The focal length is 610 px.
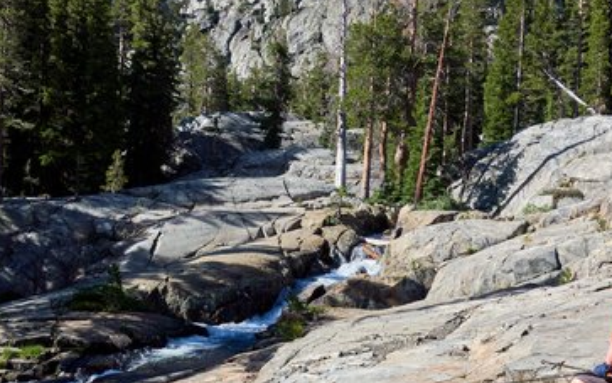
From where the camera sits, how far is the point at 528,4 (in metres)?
63.6

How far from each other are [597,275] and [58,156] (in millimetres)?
29993

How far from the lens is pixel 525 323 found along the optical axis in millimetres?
9544

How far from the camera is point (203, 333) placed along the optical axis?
2074 cm

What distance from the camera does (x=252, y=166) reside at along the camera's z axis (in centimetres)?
5059

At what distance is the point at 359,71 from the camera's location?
34.6m

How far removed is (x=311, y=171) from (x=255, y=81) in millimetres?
31471

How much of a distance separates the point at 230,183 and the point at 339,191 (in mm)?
8644

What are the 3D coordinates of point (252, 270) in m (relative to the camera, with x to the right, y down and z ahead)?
(-2.07, 3.07, 23.99)

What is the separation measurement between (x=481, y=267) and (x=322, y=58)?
2872 cm

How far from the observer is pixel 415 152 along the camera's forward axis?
129 ft

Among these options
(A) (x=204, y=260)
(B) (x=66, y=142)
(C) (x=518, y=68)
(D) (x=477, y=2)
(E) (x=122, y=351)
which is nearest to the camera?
(E) (x=122, y=351)

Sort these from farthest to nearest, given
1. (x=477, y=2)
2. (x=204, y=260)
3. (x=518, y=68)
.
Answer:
(x=518, y=68) > (x=477, y=2) > (x=204, y=260)

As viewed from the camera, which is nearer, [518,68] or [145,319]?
[145,319]

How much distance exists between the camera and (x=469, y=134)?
5228cm

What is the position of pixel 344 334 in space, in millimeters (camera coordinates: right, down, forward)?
(816, 2975, 12768)

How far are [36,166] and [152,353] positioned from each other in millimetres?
25559

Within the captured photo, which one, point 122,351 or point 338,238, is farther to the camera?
point 338,238

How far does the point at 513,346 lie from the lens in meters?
8.54

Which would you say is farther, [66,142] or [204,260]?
[66,142]

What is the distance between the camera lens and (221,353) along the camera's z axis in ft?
59.7

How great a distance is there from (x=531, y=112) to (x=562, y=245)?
41009 millimetres

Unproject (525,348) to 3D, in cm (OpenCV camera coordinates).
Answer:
(297, 212, 821)
